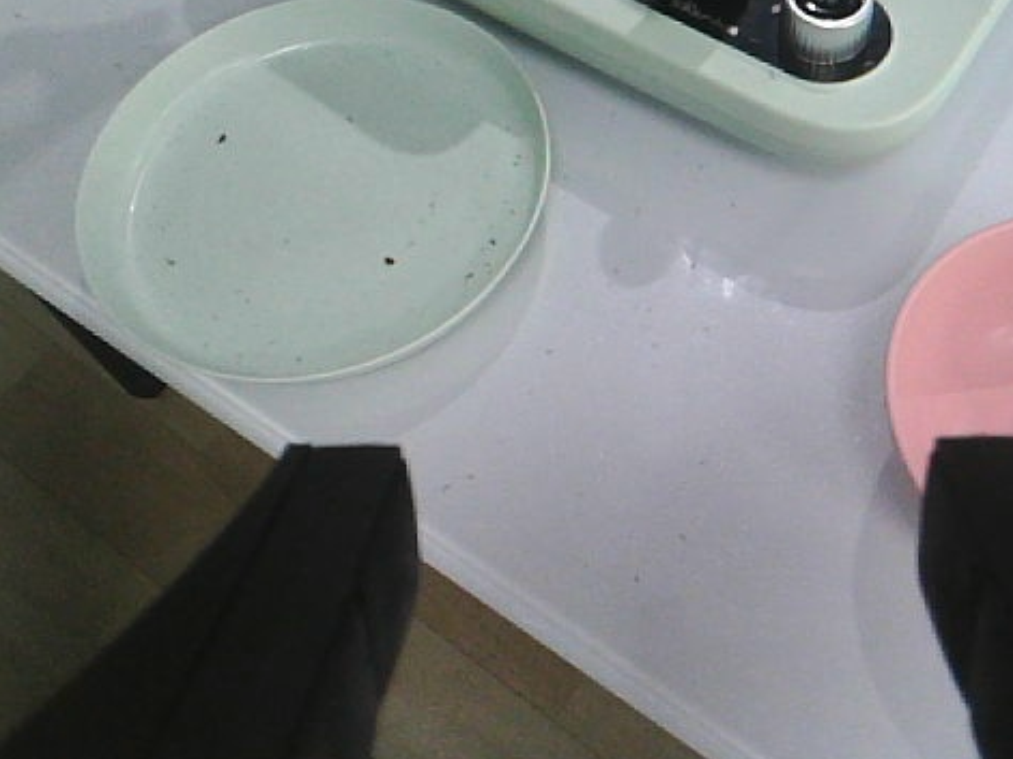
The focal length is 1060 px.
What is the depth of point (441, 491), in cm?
37.3
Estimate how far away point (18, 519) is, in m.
1.22
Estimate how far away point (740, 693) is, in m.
0.34
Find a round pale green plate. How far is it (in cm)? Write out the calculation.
Pixel: (315, 188)
Endpoints: (75, 218), (549, 159)
Apparent size = √((549 − 75)² + (218 − 159)²) = 478 px
Actual size ≈ 18.5 cm
Distance = focal length × actual size ÷ apparent size = 1060 × 18.5 ÷ 478 = 41.0 cm
